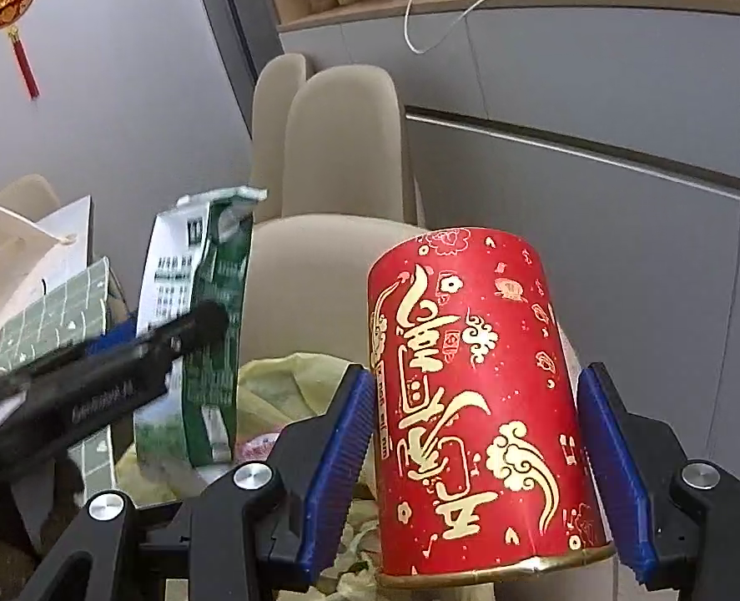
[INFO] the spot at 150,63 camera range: 189.0 cm
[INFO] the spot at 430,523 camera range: 9.4 cm
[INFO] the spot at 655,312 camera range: 64.2 cm
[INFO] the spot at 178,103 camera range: 202.2 cm
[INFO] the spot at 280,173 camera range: 136.4 cm
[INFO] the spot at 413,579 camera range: 9.1 cm
